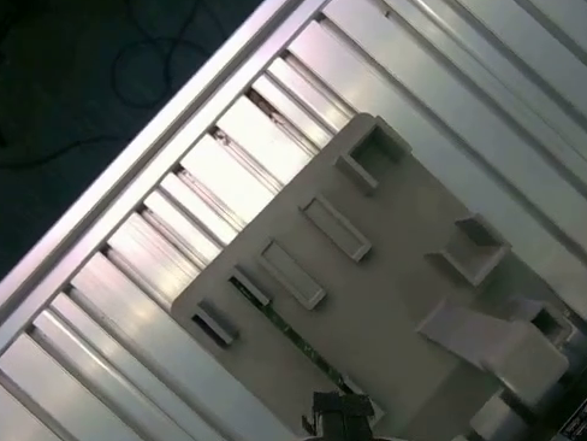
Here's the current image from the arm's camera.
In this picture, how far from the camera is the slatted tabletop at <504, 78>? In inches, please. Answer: 14.3 in
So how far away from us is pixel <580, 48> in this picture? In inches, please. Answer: 14.3 in
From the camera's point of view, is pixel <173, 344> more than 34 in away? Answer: no
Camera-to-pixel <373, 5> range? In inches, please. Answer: 14.6 in
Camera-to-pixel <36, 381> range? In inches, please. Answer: 13.8 in
